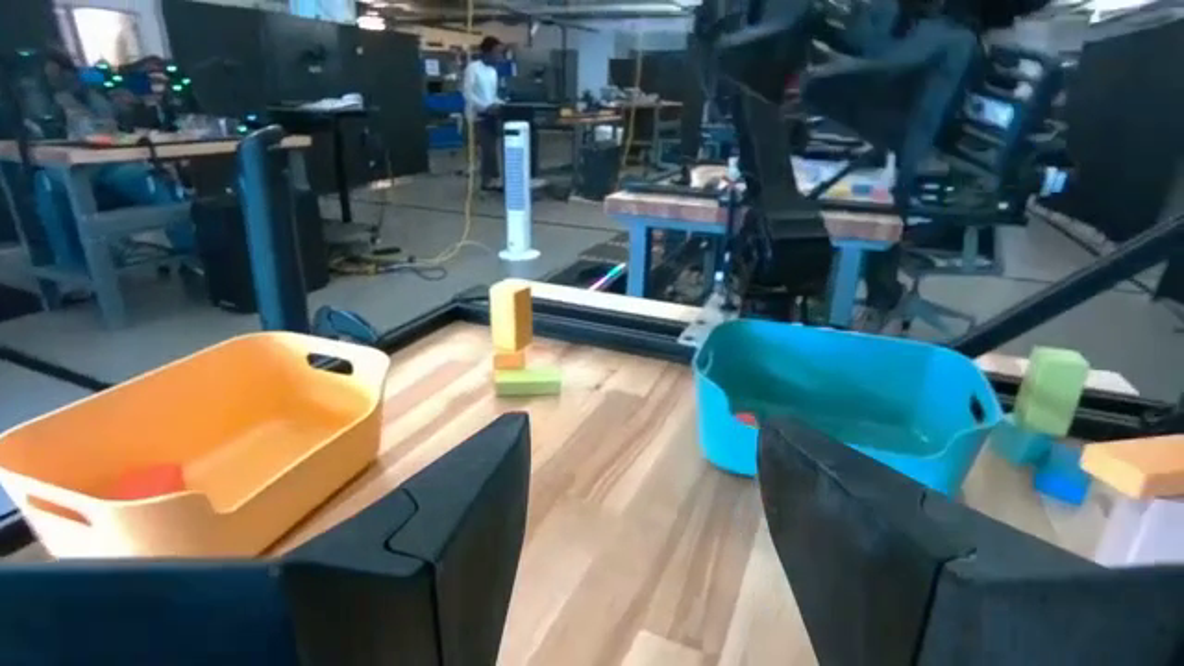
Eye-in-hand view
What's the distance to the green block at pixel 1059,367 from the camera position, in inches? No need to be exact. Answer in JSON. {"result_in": 18}
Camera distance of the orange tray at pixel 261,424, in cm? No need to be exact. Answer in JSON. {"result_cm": 48}
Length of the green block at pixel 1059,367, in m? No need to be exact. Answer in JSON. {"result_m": 0.07}
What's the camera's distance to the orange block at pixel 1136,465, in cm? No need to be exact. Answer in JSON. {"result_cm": 29}
